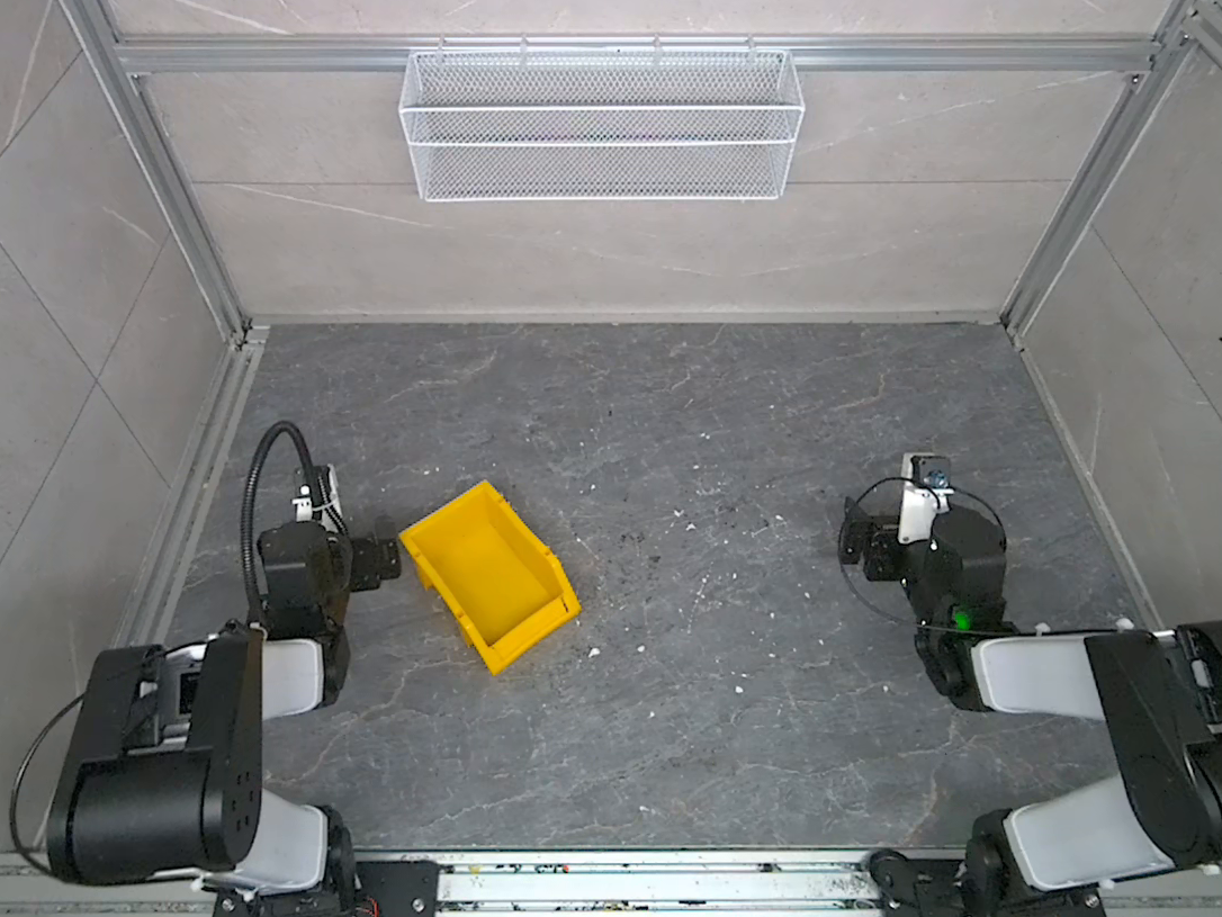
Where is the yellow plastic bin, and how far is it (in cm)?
(514, 592), 95.9 cm
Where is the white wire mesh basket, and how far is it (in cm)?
(505, 134), 90.5 cm
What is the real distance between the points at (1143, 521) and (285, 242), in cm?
119.9
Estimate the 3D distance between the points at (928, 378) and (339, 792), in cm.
91.7
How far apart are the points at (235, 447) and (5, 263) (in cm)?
37.2
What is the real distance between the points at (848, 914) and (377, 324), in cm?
94.3
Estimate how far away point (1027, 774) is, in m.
0.831
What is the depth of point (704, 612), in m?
0.939
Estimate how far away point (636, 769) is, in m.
0.831
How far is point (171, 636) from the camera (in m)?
0.927
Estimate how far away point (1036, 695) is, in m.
0.615
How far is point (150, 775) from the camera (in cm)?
44.8
